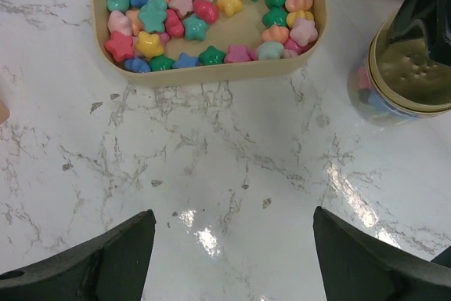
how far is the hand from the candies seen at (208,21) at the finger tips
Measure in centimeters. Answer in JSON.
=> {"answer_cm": 19.9}
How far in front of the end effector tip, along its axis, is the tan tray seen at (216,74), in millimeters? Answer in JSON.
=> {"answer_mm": 156}
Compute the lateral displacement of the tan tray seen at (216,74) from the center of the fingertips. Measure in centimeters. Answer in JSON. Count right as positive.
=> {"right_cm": -1.5}
